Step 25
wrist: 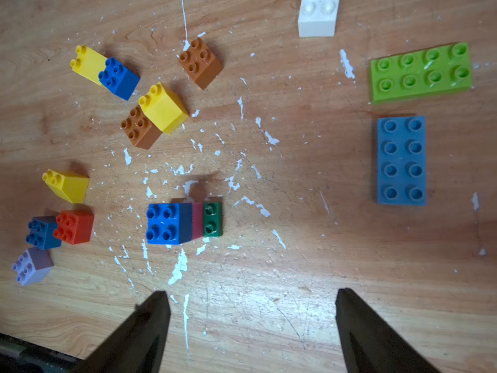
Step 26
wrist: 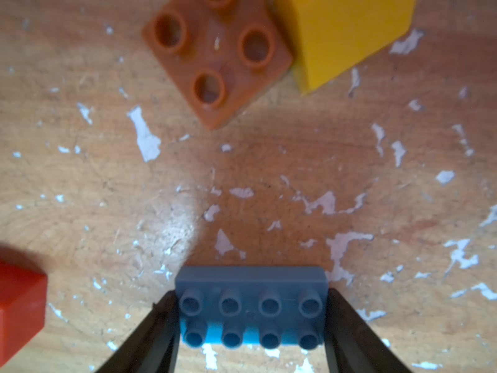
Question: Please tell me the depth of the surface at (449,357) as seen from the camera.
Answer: 10.3 cm

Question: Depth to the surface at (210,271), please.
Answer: 9.0 cm

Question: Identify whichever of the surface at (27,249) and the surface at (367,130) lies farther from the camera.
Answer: the surface at (27,249)

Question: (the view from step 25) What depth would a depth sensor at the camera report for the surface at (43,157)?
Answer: 30.8 cm

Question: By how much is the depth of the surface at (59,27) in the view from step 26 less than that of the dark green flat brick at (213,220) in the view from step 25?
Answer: 13.0 cm

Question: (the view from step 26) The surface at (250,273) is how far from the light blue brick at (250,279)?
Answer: 0.4 cm

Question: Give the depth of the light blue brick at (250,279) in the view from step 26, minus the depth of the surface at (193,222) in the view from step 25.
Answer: -10.8 cm

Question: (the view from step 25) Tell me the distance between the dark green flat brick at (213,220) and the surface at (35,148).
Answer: 31.2 cm

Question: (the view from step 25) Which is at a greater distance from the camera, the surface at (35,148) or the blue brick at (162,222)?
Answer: the surface at (35,148)

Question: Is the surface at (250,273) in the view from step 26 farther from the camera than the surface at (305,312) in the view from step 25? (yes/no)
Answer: no

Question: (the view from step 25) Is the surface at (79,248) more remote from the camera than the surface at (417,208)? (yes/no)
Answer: yes

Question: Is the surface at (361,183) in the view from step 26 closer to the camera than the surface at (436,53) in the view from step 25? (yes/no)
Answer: yes

